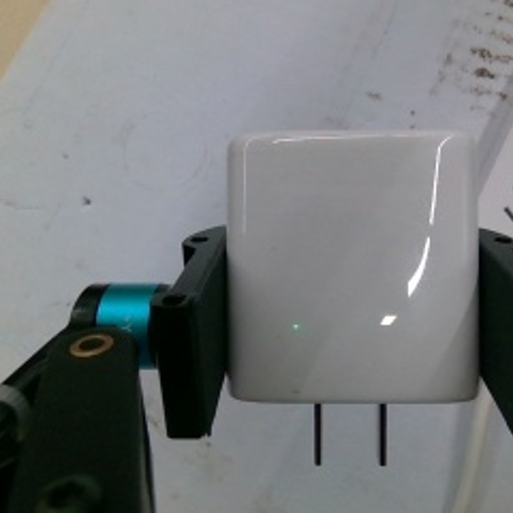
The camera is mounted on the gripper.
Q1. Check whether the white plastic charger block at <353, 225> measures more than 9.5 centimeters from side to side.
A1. Nope

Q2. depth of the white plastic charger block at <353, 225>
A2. 88 millimeters

